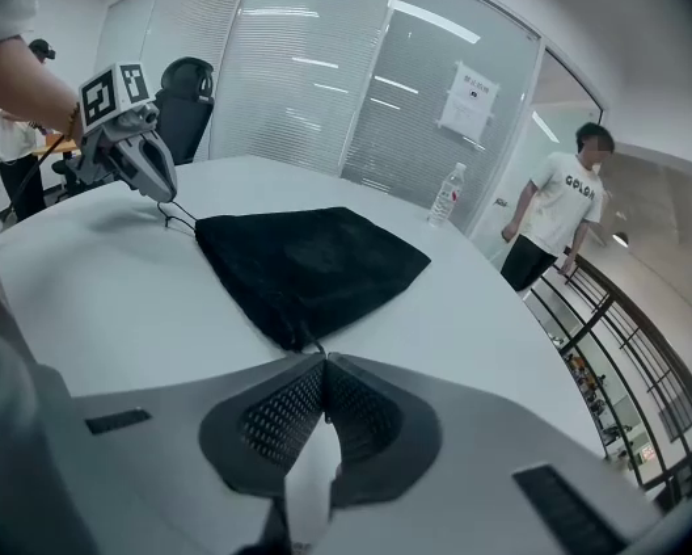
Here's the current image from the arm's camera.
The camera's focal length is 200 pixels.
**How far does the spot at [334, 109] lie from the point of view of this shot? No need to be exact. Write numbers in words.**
One thousand fifteen millimetres.

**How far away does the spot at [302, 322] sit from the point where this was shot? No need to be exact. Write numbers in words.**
One hundred sixty-three millimetres.

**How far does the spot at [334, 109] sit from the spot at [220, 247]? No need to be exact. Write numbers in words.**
One thousand three hundred twenty millimetres.

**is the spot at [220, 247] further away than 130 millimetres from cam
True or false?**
True.

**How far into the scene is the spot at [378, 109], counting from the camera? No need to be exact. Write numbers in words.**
One thousand one millimetres.

